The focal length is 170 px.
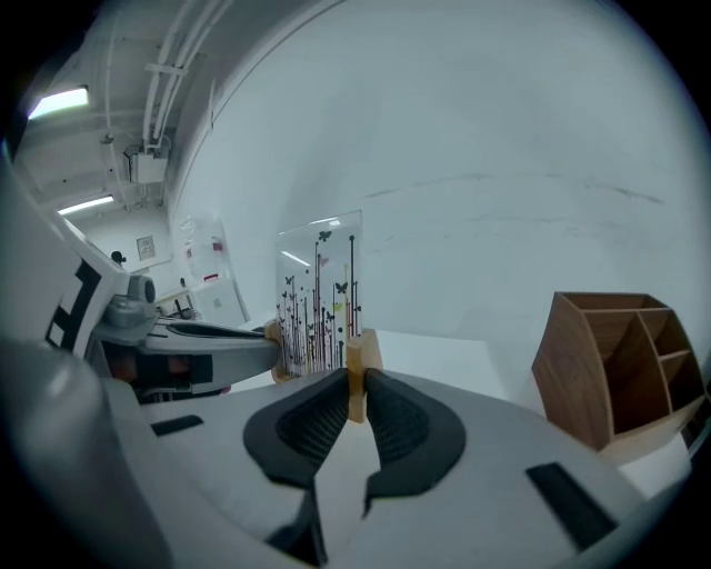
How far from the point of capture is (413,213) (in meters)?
0.411

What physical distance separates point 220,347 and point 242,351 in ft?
0.052

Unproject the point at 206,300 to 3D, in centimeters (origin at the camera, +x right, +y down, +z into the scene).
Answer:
(-101.3, 11.2, 90.4)

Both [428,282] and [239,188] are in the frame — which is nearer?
[428,282]

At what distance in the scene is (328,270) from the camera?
0.402 feet

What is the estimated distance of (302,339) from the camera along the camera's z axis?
13.0cm

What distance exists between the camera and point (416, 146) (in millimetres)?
350

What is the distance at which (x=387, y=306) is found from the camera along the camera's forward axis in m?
0.525

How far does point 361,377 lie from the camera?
0.334 ft

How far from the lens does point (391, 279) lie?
495 mm

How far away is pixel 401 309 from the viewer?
504mm

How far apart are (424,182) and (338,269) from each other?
0.401 metres

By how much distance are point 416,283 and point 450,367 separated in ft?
0.874

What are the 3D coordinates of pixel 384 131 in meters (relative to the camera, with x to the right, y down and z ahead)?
(0.079, -0.425, 0.369)

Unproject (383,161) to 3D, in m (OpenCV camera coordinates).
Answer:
(0.075, -0.339, 0.401)

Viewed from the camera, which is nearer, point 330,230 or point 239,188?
point 330,230

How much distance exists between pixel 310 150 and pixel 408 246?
482 millimetres

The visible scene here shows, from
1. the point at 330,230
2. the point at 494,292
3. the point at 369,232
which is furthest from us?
the point at 369,232

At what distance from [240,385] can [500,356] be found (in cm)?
64.5

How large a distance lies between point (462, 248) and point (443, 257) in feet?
0.174

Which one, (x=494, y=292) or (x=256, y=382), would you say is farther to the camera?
(x=494, y=292)

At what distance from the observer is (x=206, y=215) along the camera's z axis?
1.107 m

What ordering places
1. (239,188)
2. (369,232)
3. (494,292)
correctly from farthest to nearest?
(239,188)
(369,232)
(494,292)
